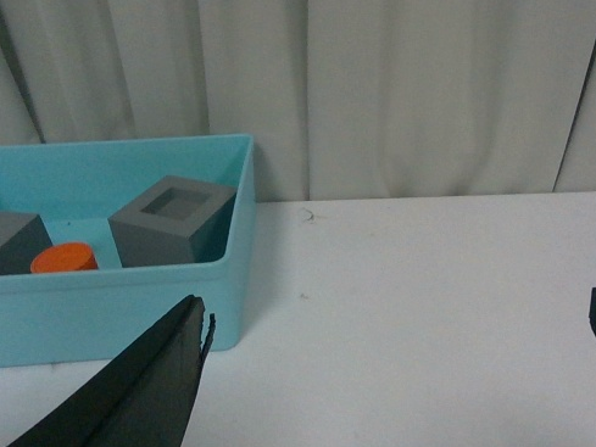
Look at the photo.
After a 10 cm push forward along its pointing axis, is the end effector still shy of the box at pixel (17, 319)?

Yes.

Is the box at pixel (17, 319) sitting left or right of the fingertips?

Left.

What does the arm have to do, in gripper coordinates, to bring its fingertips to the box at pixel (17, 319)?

25.8 cm to the left, 20.0 cm down, 19.3 cm forward.

